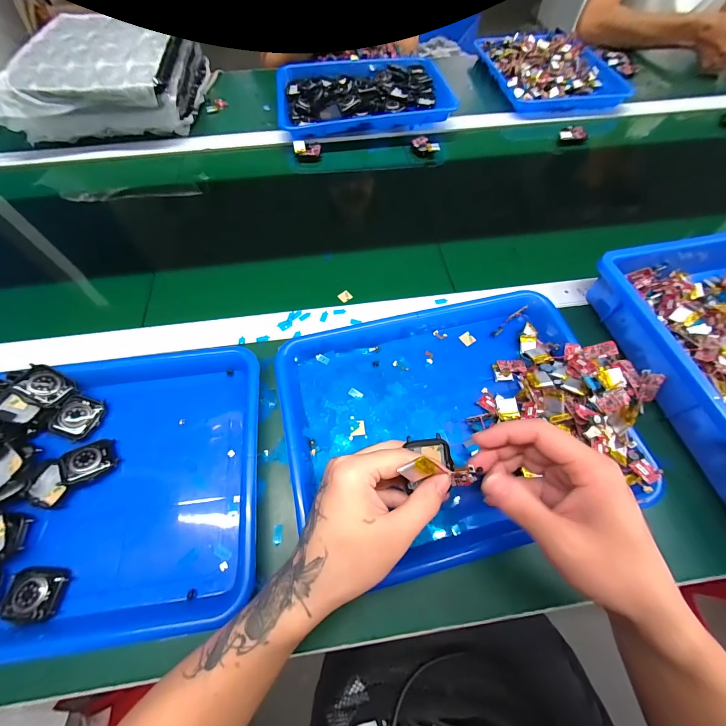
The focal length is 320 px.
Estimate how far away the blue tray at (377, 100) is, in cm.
64.2
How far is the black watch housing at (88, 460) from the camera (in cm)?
31.2
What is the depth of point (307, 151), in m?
0.57
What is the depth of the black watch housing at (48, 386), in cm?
32.8
